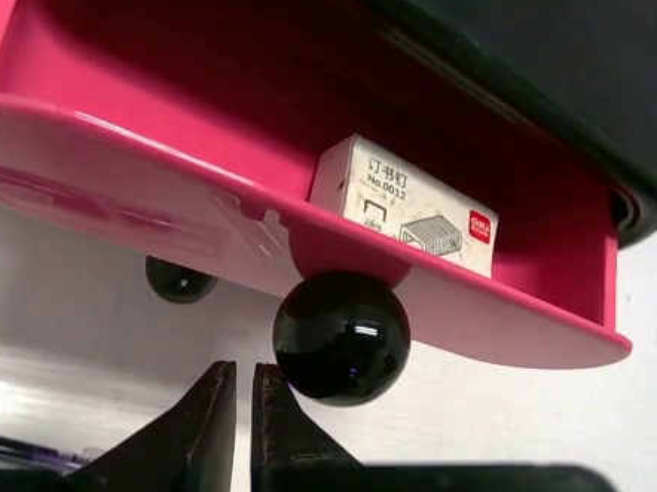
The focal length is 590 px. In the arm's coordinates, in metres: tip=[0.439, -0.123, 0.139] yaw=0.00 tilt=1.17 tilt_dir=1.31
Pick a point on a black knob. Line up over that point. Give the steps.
Black knob: pixel (341, 327)
Spot straight below the gripper: (244, 376)
Gap right in the image ≈ -0.001 m
Gap up in the image ≈ 0.006 m
Image right, in the arm's axes = (cos(yaw), sin(yaw)) = (cos(0.00), sin(0.00)) = (1.000, 0.000)
Image up, in the arm's axes = (-sin(yaw), cos(yaw)) = (0.000, 1.000)
Move = gap right * image right + gap up * image up = -0.001 * (1.000, 0.000) + 0.006 * (0.000, 1.000) = (-0.001, 0.006) m
New position = tip + move = (0.439, -0.123) + (-0.001, 0.006) = (0.438, -0.117) m
Distance to move = sqrt((-0.001)^2 + 0.006^2) = 0.006 m
Lined up before the move (within 0.02 m)? 0.006 < 0.02, so yes
